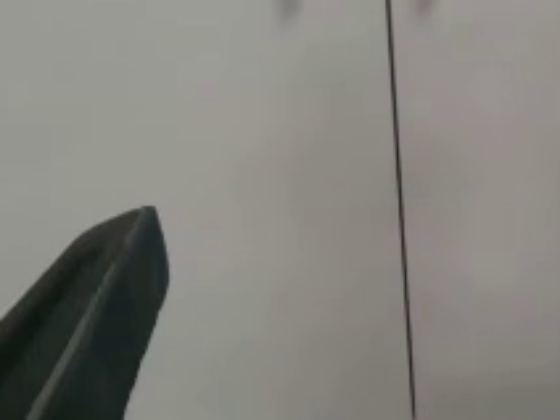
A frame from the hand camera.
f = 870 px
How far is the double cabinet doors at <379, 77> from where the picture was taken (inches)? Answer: Roughly 21.8 in
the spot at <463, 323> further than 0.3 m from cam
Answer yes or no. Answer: Yes
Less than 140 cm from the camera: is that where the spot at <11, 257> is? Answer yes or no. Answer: Yes
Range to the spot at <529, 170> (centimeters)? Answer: Roughly 58.3 cm
